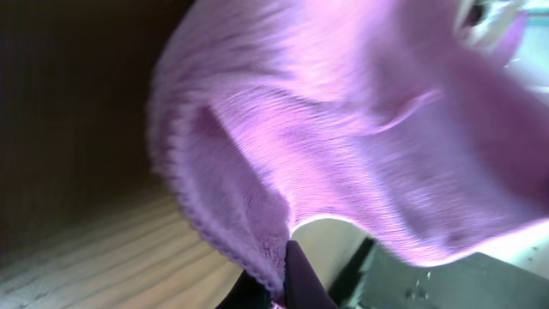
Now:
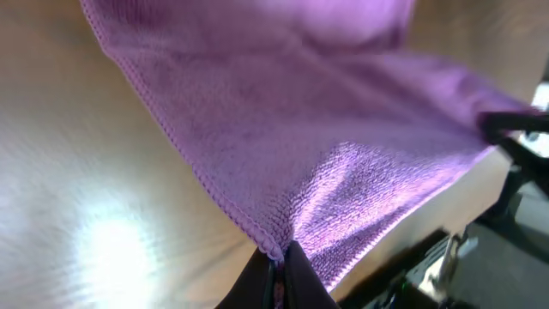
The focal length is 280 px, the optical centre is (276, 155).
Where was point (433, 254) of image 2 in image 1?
[365, 269]
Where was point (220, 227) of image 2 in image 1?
out of view
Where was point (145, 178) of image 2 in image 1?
out of view
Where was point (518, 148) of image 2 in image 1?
moved
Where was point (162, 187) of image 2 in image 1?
out of view
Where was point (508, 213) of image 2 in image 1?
hidden
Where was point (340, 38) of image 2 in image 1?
out of view
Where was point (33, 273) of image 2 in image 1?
out of view
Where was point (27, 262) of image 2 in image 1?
out of view
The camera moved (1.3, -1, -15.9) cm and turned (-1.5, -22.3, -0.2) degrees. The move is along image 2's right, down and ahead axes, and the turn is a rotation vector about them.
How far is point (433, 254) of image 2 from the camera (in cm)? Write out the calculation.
Same point in image 1: (365, 269)
Lens distortion: small
With the camera's turn undone = (365, 269) rotated by (1.5, 22.3, 0.2) degrees = (508, 287)
Parallax in x = 508 - 433 = 75 px
Pixels from centre = 508 - 276 = 232 px
Depth = (focal length · move right - pixels from centre · move ahead) / parallax = (280 · 1.3 - 232 · (-15.9)) / 75 = (364 - (-3688.8)) / 75 = 4052.8 / 75 = 54.0 cm
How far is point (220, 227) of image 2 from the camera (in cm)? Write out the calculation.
Same point in image 1: out of view, so can't triangulate
Depth by eye ≈ 25.4 cm
